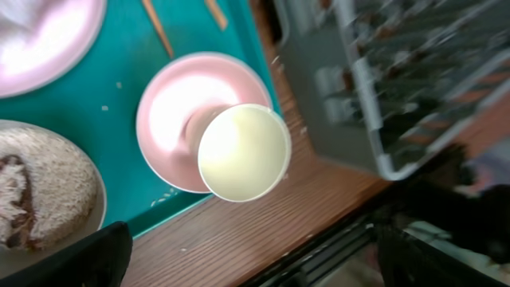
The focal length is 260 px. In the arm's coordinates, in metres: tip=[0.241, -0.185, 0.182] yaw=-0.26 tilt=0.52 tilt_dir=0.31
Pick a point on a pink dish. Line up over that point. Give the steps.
Pink dish: pixel (34, 64)
Where the gripper would land: (178, 151)
Error right in the picture: about -0.100 m
Error up in the picture: about 0.072 m
Picture right, in the arm's axes = (cos(yaw), sin(yaw)) = (cos(-0.26), sin(-0.26)) = (0.966, -0.257)
Picture up, in the arm's axes = (-sin(yaw), cos(yaw)) = (0.257, 0.966)
Move = error right * picture right + error up * picture up = -0.100 * (0.966, -0.257) + 0.072 * (0.257, 0.966) = (-0.078, 0.095) m
Goal = tip + move = (0.241, -0.185) + (-0.078, 0.095) = (0.163, -0.090) m
Distance to move = sqrt((-0.078)^2 + 0.095^2) = 0.123 m
Lined up to begin with (within 0.02 m)? 0.123 >= 0.02, so no
